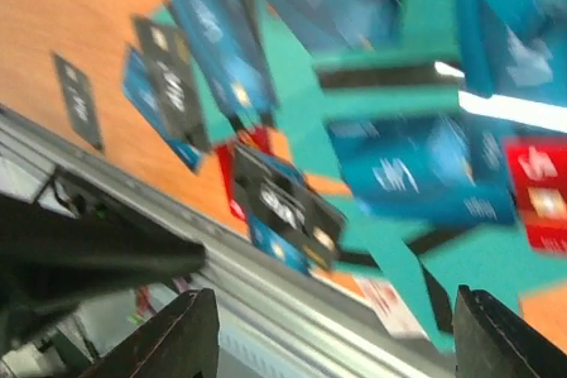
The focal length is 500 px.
### If the gripper slid straight sideways into the black card near (x=76, y=86), which side of the black card near (x=76, y=86), as the camera sees it, would not take the hit, left or right?
left

### Asked to hand over the right-hand one of the two as seen in the picture, which would you give, the black card near (x=76, y=86) or the dark card near (x=269, y=187)?
the dark card

